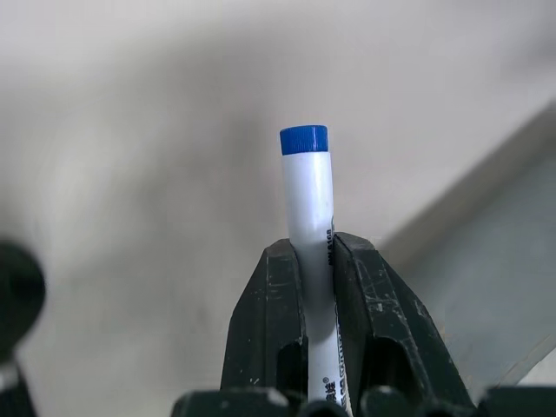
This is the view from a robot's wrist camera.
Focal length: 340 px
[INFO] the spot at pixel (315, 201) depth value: 3.6 inches
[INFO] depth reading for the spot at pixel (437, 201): 6.8 inches
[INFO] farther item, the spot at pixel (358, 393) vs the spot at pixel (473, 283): The spot at pixel (473, 283)
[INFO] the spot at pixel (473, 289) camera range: 5.6 inches
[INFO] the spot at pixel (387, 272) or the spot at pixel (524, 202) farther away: The spot at pixel (524, 202)
